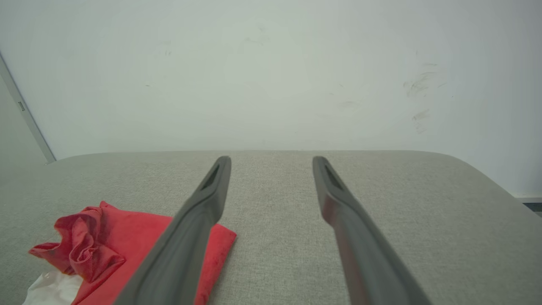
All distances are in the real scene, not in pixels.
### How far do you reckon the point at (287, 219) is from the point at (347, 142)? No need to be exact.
47 cm.

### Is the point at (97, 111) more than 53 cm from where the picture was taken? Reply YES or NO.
YES.

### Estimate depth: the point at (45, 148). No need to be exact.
90 cm.

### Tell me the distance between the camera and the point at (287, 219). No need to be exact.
29 cm.

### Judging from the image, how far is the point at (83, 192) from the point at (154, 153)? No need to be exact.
19 cm.

